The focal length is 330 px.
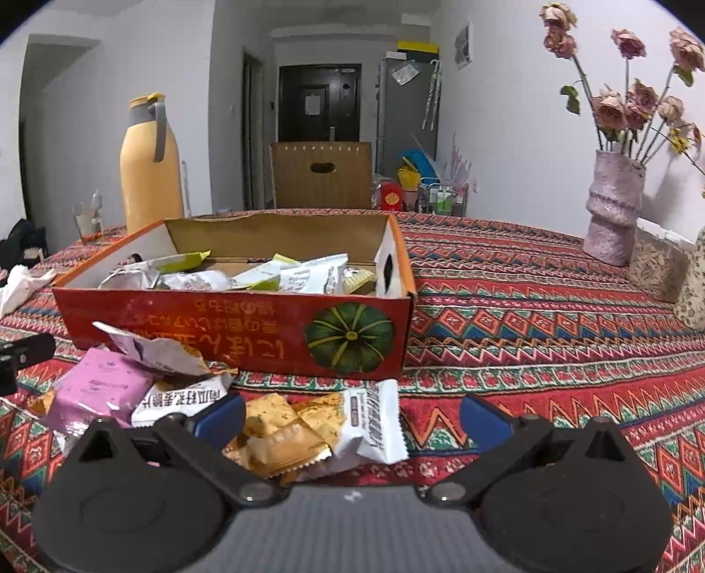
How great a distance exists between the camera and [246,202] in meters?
3.42

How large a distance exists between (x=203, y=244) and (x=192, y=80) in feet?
8.84

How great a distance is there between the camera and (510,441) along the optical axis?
0.237 ft

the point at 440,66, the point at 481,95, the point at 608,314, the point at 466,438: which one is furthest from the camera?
the point at 440,66

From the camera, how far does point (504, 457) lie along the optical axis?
0.07 m

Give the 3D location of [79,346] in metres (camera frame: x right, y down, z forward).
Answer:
(-0.272, 0.028, 0.239)

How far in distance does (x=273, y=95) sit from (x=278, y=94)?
149mm

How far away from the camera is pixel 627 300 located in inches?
14.90

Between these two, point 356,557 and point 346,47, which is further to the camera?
point 346,47

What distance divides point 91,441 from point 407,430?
0.563 feet

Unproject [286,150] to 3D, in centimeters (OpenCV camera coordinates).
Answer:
(-25.0, -62.1, 108.5)

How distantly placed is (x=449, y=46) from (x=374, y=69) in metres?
2.15

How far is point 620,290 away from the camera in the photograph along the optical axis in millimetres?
410

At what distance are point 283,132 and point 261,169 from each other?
2.921 ft

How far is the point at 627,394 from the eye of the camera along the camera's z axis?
0.682 feet

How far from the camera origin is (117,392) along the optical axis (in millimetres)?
157

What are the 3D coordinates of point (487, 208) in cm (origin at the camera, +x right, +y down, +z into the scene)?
(70.6, -58.1, 156.5)

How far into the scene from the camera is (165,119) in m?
0.46

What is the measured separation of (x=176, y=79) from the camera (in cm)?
192.1

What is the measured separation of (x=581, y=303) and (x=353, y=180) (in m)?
1.00

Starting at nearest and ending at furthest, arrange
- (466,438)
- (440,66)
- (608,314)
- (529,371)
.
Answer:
(466,438) → (529,371) → (608,314) → (440,66)

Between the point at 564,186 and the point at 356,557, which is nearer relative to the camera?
the point at 356,557

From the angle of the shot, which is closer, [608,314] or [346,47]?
[608,314]
